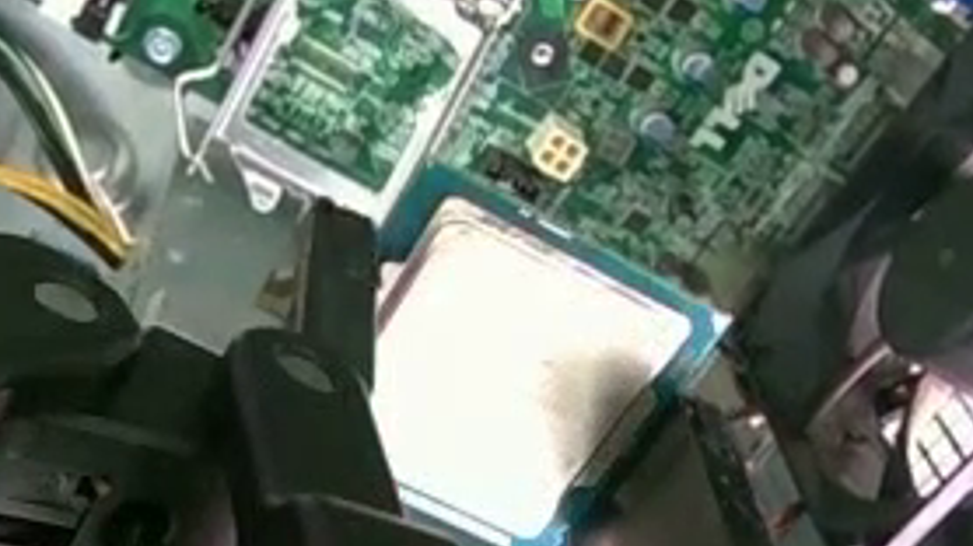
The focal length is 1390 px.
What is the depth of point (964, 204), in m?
0.250
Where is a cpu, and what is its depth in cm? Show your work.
Pixel: (540, 365)
Opposite edges: (431, 505), (564, 255)
Apparent span = √((564 − 431)² + (505 − 255)²) = 283 px
Real span ≈ 3.2 cm
Distance = focal length × real span / apparent span = 1390 × 3.2 / 283 = 15.7 cm
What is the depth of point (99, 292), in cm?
10.9
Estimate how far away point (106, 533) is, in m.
0.109
